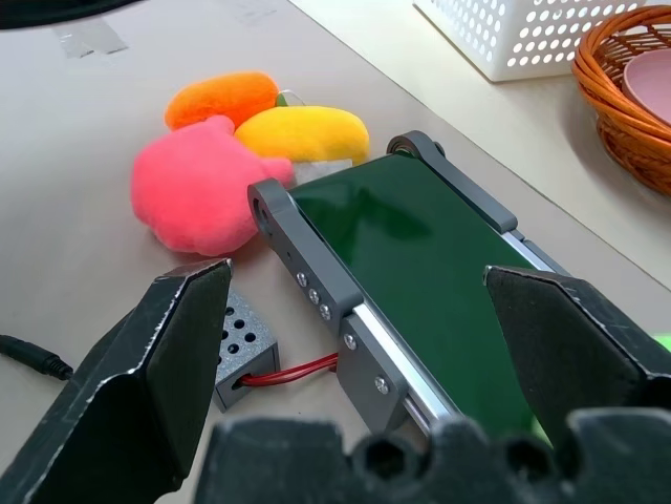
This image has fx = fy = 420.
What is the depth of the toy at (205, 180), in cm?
27.4
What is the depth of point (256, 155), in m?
0.278
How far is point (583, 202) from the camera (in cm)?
33.2
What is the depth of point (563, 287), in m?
0.073
